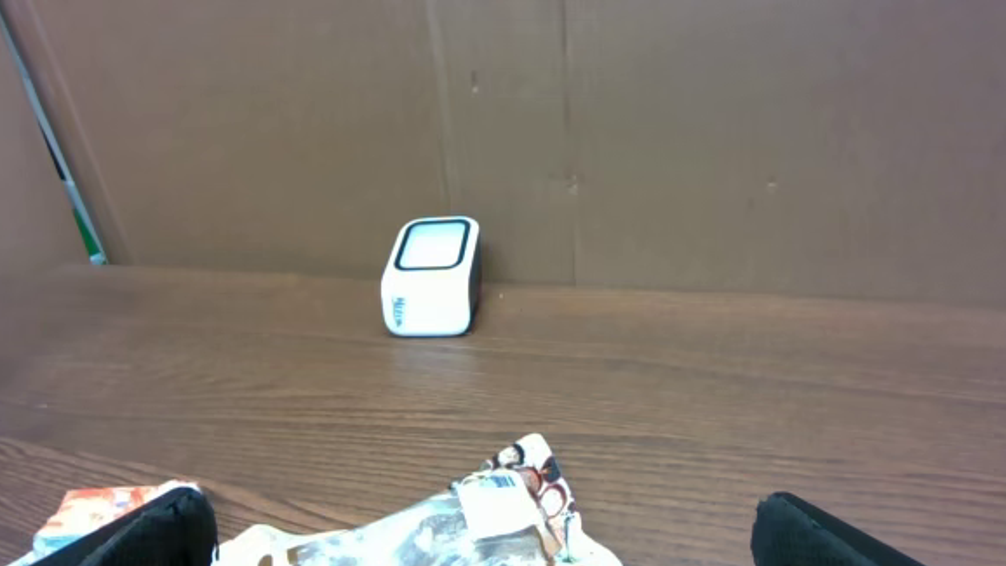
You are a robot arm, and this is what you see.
Q: would the white printed label near (498, 504) be more than 8 cm across
A: nope
Q: please estimate depth for the white printed label near (498, 504)
Roughly is fine.
A: 31 cm
